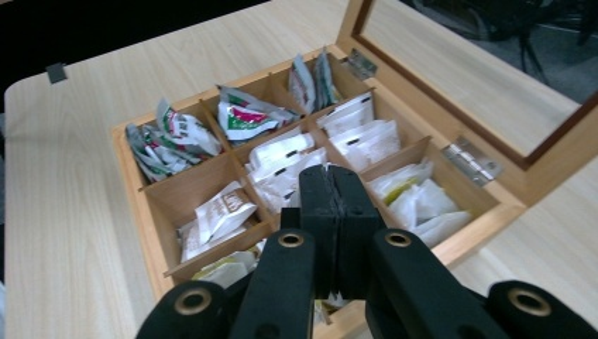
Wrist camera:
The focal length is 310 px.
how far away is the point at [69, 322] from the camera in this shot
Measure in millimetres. Roughly 238 millimetres.
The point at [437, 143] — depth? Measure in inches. Roughly 9.2 inches.
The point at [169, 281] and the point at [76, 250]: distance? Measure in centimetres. Roughly 15.5 centimetres.
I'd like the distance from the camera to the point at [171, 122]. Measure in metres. Roughly 0.248 metres.
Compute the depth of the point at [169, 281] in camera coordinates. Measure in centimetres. Roughly 18.0 centimetres.
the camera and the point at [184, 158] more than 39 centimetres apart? No.
